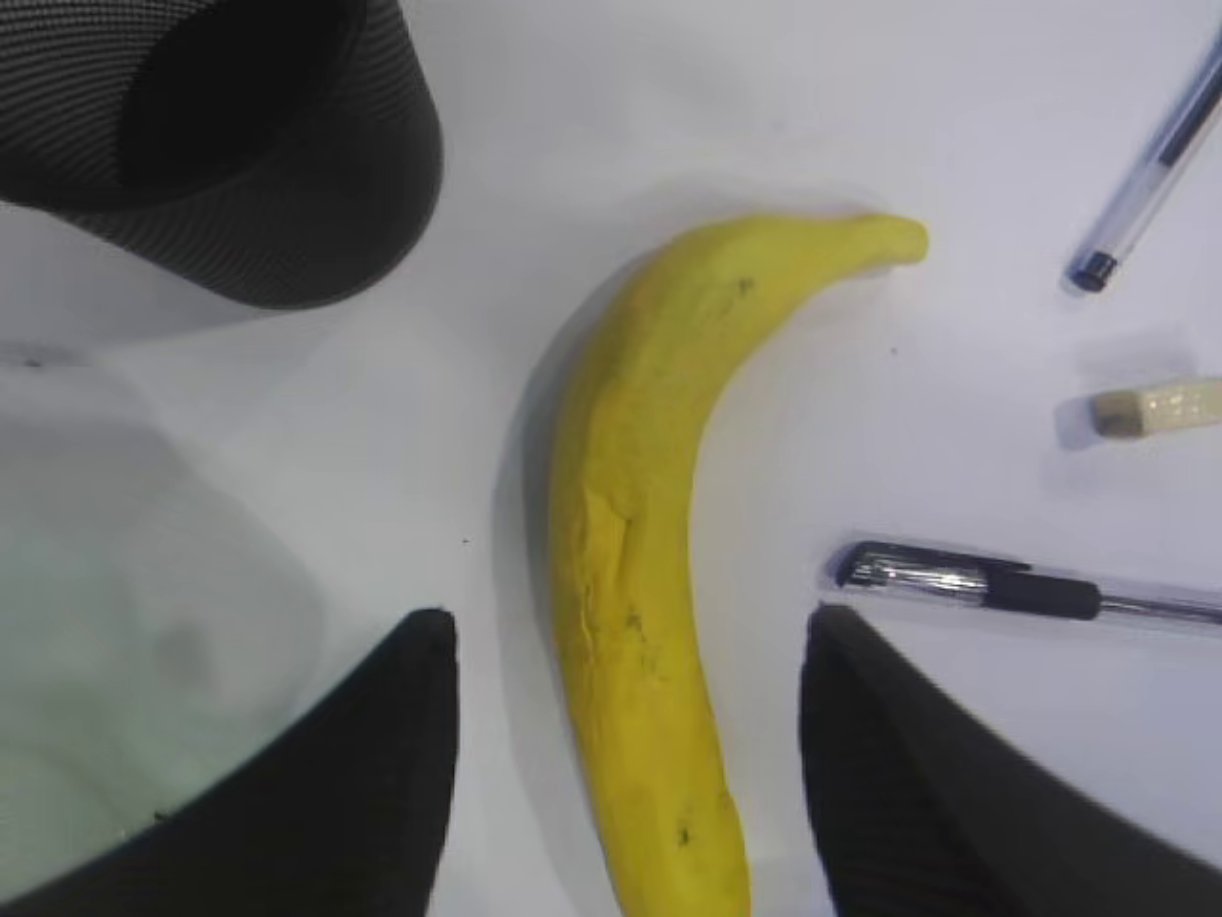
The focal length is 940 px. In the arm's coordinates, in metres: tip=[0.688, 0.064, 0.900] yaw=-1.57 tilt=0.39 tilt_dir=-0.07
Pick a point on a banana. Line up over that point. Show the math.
Banana: at (655, 367)
Going straight down, the gripper lands at: (612, 579)
Error right in the image ≈ 0.010 m
Error up in the image ≈ 0.047 m
Image right, in the arm's axes = (cos(yaw), sin(yaw)) = (cos(-1.57), sin(-1.57)) = (0.001, -1.000)
Image up, in the arm's axes = (-sin(yaw), cos(yaw)) = (1.000, 0.001)
Move = error right · image right + error up · image up = 0.010 · (0.001, -1.000) + 0.047 · (1.000, 0.001) = (0.047, -0.010) m
Target = tip + move = (0.688, 0.064) + (0.047, -0.010) = (0.735, 0.054) m
Length of the move = √(0.047² + (-0.010)²) = 0.048 m
Already lined up (within 0.02 m)? 0.048 ≥ 0.02, so no
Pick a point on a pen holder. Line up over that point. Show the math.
Pen holder: at (138, 113)
Going straight down, the gripper lands at: (612, 579)
Error right in the image ≈ -0.118 m
Error up in the image ≈ 0.110 m
Image right, in the arm's axes = (cos(yaw), sin(yaw)) = (cos(-1.57), sin(-1.57)) = (0.001, -1.000)
Image up, in the arm's axes = (-sin(yaw), cos(yaw)) = (1.000, 0.001)
Move = error right · image right + error up · image up = -0.118 · (0.001, -1.000) + 0.110 · (1.000, 0.001) = (0.110, 0.118) m
Target = tip + move = (0.688, 0.064) + (0.110, 0.118) = (0.798, 0.182) m
Length of the move = √(0.110² + 0.118²) = 0.161 m
Already lined up (within 0.02 m)? 0.161 ≥ 0.02, so no
